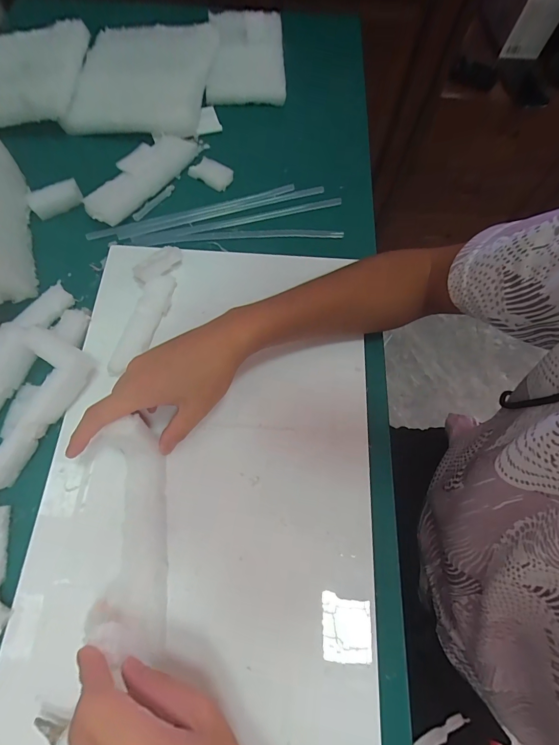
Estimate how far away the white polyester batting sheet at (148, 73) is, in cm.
50.0
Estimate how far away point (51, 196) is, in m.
0.425
